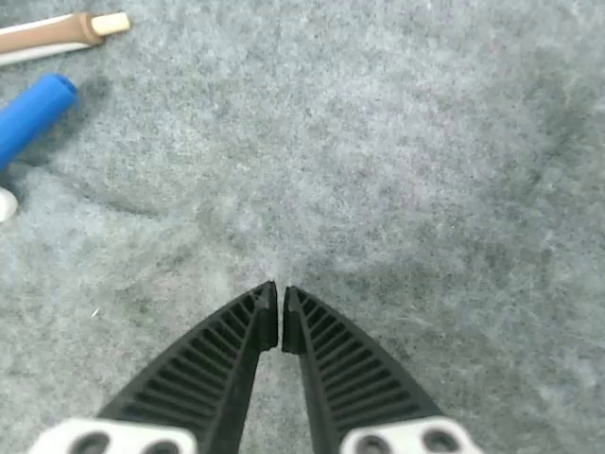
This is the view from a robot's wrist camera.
Please tell me the depth of pixel 184,97 as seen from the camera. Report lengths in millimetres.
Answer: Roughly 152 millimetres.
Find the depth of pixel 31,288. Report lengths in millimetres.
Answer: Its depth is about 147 millimetres.
Depth estimate for pixel 475,234, please. Report lengths in millimetres.
Answer: Roughly 147 millimetres from the viewpoint.
how far pixel 447,362 from pixel 268,246
Report lengths in millimetres.
Answer: 72 millimetres or so.
How far is pixel 328,223 from where the picture was taken, in millimetres?
Answer: 147 millimetres or so.
Less than 400 millimetres from the camera: is that where pixel 268,246 is?
Answer: Yes
Give me the range from the camera to pixel 296,180. Report lengths in millimetres.
Answer: Looks like 148 millimetres.
Depth of pixel 447,362 from the viewer, in millimetres?
Answer: 142 millimetres.
